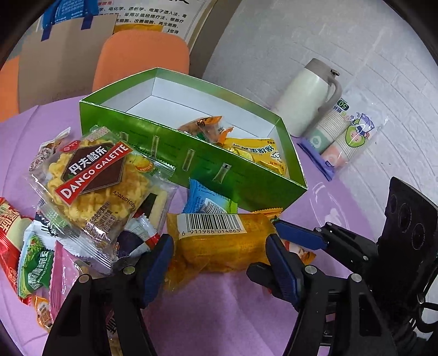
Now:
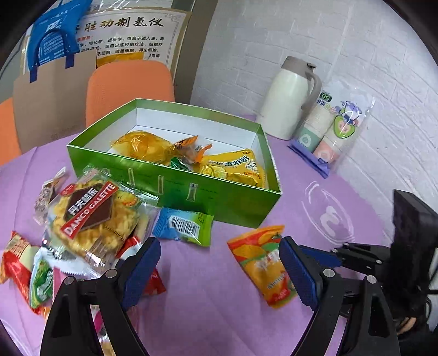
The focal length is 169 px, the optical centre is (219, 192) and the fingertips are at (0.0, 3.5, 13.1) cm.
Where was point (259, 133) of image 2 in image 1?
[279, 126]
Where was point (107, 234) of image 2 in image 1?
[116, 201]
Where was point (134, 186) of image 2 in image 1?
[152, 154]
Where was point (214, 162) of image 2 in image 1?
[239, 146]
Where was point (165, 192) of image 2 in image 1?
[191, 168]
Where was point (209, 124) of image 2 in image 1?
[229, 107]
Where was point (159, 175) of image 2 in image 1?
[190, 148]
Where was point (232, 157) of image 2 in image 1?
[256, 144]
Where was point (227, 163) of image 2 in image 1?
[252, 149]
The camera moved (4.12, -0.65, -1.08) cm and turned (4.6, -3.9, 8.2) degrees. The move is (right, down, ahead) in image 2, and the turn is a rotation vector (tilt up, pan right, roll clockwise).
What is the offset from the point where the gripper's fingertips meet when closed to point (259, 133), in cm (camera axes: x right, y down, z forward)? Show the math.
Same point in image 1: (279, 126)
Lens distortion: too large to triangulate
Estimated depth ≈ 31.1 cm
Right of the camera ≈ 7.8 cm
Down from the camera ≈ -11.6 cm
From the fingertips = (right, down, depth) − fingertips = (7.8, -11.6, 31.1) − (0.0, 3.5, 13.1) = (7.8, -15.1, 18.0) cm
Would the fingertips close on that exact spot? no
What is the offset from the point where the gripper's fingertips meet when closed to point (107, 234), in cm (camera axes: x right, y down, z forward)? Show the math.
Same point in image 1: (116, 201)
Lens distortion: too large to triangulate
Estimated depth ≈ 11.7 cm
Right of the camera ≈ -9.5 cm
Down from the camera ≈ 3.6 cm
From the fingertips = (right, down, depth) − fingertips = (-9.5, 3.6, 11.7) − (0.0, 3.5, 13.1) = (-9.5, 0.1, -1.4) cm
Would the fingertips close on that exact spot? no
